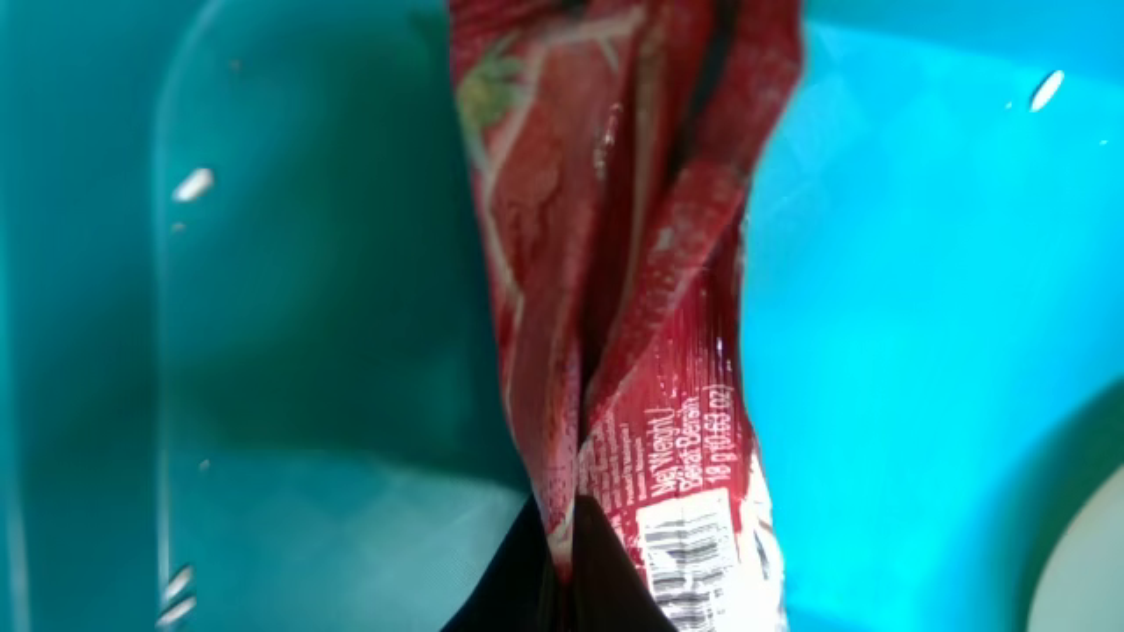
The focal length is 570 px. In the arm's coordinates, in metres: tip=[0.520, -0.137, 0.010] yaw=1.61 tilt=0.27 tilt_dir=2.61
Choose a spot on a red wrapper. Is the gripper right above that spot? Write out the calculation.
Red wrapper: at (615, 139)
Going straight down, the gripper lands at: (549, 486)
Gap right in the image ~ 0.010 m
Gap up in the image ~ 0.062 m
Image right, in the arm's axes = (cos(yaw), sin(yaw)) = (cos(1.61), sin(1.61)) = (-0.039, 0.999)
Image up, in the arm's axes = (-sin(yaw), cos(yaw)) = (-0.999, -0.039)
Move = gap right * image right + gap up * image up = 0.010 * (-0.039, 0.999) + 0.062 * (-0.999, -0.039) = (-0.062, 0.008) m
Goal = tip + move = (0.520, -0.137) + (-0.062, 0.008) = (0.458, -0.129) m
Length of the move = sqrt((-0.062)**2 + 0.008**2) = 0.063 m
Lined up (within 0.02 m)? 0.063 >= 0.02, so no
